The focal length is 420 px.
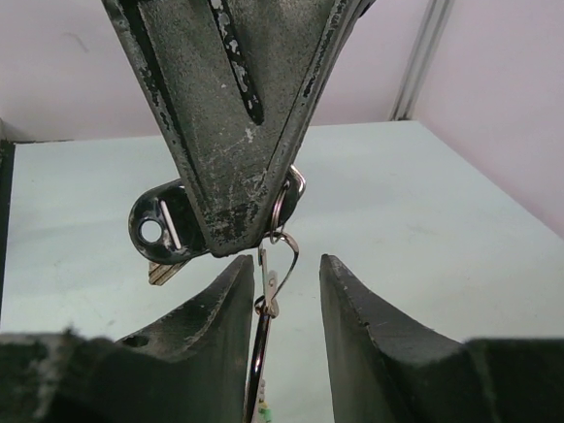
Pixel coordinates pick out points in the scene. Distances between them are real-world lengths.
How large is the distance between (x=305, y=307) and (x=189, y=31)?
36.5cm

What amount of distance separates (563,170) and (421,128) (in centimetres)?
27.8

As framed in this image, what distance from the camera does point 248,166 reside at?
10.5cm

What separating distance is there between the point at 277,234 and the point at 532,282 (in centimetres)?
51.6

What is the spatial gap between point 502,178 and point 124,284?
60.8 centimetres

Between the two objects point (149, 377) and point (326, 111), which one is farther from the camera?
point (326, 111)

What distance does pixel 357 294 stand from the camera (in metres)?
0.103

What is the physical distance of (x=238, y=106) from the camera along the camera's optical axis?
0.103 metres

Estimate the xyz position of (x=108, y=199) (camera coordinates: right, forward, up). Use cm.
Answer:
(-21.4, 51.7, 1.5)

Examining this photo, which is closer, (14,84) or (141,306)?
(141,306)

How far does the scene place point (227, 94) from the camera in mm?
102

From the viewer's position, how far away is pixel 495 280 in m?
0.508

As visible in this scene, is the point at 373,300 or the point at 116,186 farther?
the point at 116,186

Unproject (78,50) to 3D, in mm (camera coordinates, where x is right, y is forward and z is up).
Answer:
(-290, 598, 229)

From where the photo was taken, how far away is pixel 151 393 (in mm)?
47

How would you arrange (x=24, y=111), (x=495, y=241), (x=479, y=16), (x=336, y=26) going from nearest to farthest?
(x=336, y=26) < (x=495, y=241) < (x=24, y=111) < (x=479, y=16)

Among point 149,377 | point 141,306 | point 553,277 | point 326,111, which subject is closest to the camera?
point 149,377

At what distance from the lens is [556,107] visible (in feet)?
1.963

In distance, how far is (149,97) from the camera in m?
0.098

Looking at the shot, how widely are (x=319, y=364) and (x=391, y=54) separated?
2.083 feet

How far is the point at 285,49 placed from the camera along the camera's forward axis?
0.331 ft

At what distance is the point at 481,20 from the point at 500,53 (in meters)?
0.070

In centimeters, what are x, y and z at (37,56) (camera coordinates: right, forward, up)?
(-34.1, 58.4, 21.6)
